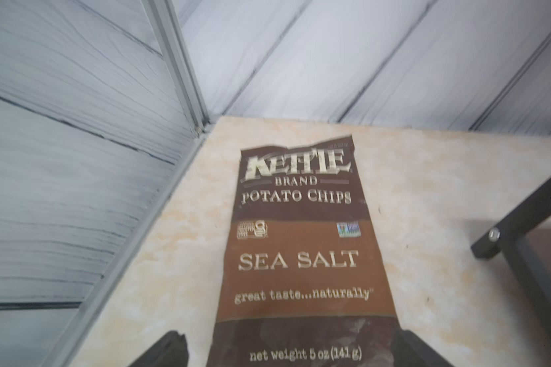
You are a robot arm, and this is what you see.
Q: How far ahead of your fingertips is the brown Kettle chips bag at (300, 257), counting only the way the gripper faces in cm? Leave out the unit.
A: 10.7
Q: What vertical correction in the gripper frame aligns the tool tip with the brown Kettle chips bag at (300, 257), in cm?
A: 5.0 down
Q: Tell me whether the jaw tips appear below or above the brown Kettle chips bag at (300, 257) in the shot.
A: below
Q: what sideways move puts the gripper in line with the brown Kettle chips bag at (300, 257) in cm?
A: 2.0 to the right
